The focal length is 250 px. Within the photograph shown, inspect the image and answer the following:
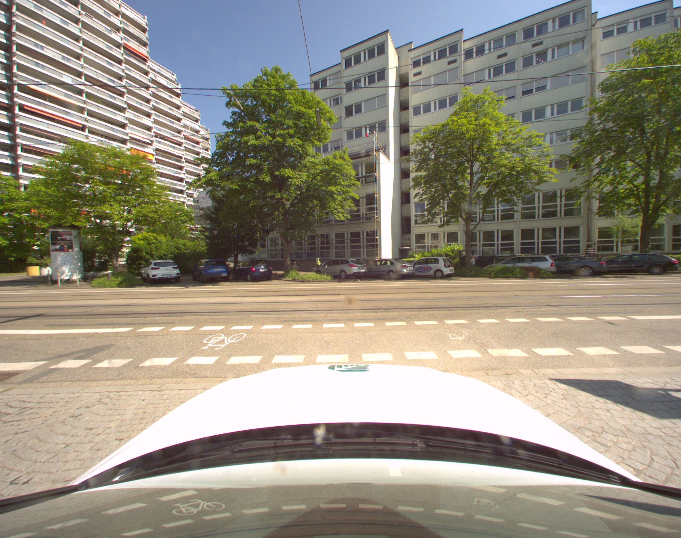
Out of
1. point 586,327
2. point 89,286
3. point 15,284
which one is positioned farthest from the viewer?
point 15,284

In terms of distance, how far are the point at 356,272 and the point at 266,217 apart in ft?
30.2

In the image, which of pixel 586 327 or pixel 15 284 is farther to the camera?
pixel 15 284

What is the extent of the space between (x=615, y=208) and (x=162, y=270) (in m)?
35.8

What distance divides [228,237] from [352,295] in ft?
53.0

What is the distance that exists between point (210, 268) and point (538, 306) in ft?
56.6

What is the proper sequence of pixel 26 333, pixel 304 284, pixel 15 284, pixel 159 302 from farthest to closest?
1. pixel 15 284
2. pixel 304 284
3. pixel 159 302
4. pixel 26 333

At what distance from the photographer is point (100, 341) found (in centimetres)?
506

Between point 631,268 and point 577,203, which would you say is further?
point 577,203

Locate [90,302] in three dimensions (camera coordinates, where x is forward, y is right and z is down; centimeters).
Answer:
(972, -970, 132)

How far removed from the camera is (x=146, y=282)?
18757mm

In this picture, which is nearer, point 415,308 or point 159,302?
point 415,308

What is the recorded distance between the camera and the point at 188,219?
52710mm

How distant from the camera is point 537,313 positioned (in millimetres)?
6478

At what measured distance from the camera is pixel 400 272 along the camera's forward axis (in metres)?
16.9

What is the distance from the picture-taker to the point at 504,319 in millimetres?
5891

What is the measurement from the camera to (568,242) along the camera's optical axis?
84.2 feet

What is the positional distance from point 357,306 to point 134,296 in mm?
10452

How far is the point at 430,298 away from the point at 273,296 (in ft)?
19.4

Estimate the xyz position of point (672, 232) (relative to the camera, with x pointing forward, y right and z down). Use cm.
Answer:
(3082, 3959, -420)

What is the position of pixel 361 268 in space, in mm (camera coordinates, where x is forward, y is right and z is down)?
(17331, 1087, 80)

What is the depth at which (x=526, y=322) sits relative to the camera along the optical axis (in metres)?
5.67

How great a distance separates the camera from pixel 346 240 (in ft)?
89.0
